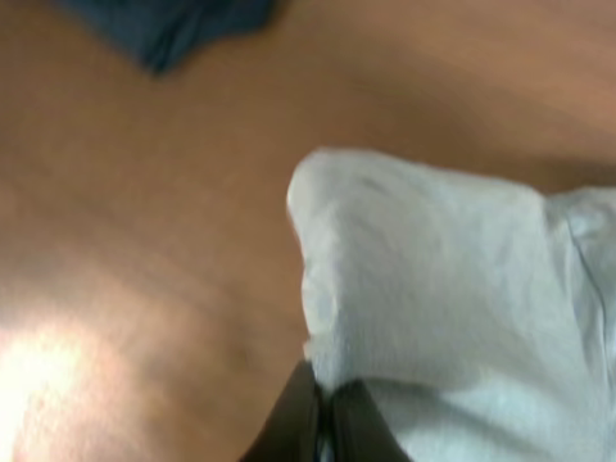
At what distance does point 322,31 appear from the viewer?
0.348m

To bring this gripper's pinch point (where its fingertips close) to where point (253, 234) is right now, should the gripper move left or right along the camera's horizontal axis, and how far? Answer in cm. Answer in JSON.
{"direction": "left", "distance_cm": 4.6}

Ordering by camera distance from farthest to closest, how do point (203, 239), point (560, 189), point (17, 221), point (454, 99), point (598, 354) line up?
1. point (17, 221)
2. point (203, 239)
3. point (454, 99)
4. point (560, 189)
5. point (598, 354)

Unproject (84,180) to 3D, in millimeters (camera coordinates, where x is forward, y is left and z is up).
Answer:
(374, 198, 45)

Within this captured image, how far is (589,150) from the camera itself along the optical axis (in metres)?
0.285

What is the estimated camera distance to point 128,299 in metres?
0.343

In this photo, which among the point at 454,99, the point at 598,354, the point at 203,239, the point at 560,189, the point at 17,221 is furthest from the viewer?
the point at 17,221

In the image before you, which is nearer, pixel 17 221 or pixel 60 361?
pixel 60 361

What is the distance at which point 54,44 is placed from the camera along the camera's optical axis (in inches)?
16.10

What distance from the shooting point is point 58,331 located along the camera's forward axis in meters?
0.353

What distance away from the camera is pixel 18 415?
34.8 cm

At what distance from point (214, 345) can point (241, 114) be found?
18.8cm

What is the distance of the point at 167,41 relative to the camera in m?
0.350

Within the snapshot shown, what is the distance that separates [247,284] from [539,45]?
0.288m

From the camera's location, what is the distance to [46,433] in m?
0.339

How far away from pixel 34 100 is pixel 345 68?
0.299m

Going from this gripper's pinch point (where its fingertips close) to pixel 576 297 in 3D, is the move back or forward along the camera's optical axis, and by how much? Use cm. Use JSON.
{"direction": "forward", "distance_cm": 15.5}

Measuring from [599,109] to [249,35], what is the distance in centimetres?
28.3

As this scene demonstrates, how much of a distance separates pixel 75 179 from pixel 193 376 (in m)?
0.205

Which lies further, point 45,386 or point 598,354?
point 45,386

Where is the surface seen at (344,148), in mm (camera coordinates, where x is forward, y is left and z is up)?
(325, -29, 65)

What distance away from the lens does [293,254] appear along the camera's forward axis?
320 mm

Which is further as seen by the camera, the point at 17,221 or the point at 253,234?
the point at 17,221

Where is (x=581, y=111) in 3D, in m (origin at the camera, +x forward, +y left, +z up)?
(0.291, -0.198, 0.087)

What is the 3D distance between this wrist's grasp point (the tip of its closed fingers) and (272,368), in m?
0.226

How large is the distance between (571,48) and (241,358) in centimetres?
33.9

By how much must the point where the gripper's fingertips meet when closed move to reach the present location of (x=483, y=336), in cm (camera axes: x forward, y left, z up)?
(14.7, -10.0, -2.8)
